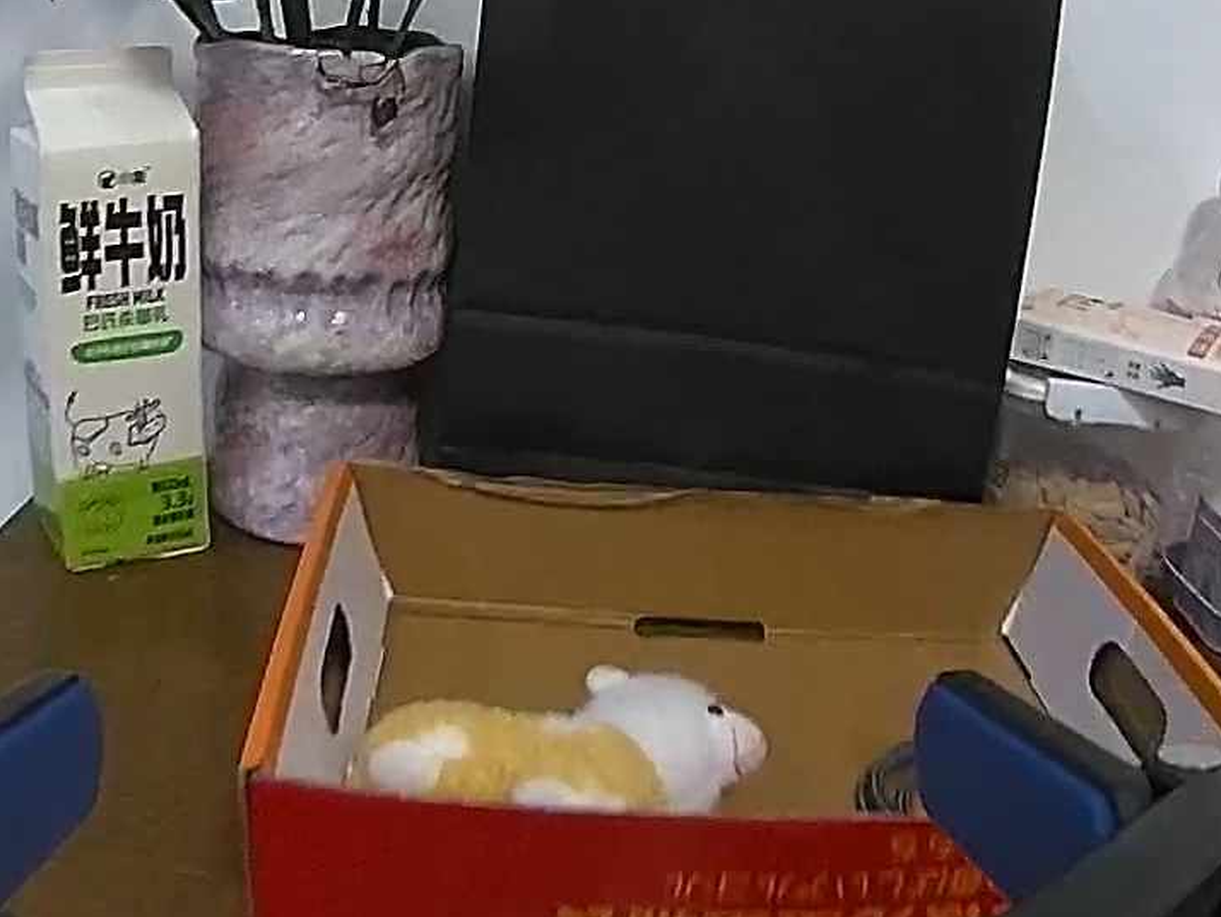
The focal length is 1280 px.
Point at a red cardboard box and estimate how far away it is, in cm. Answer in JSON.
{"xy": [816, 615], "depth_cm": 55.1}
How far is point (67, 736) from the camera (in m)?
0.126
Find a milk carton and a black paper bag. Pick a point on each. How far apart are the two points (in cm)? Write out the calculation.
Milk carton: pixel (103, 158), depth ~ 50.9 cm
Black paper bag: pixel (749, 166), depth ~ 53.3 cm
Offset across the image ~ 27.2 cm
Depth offset = 53.3 - 50.9 = 2.4 cm
Distance = sqrt(offset across the image**2 + depth offset**2) = sqrt(27.2**2 + 2.4**2) = 27.3 cm
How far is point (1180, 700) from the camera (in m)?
0.409
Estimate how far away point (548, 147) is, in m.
0.542
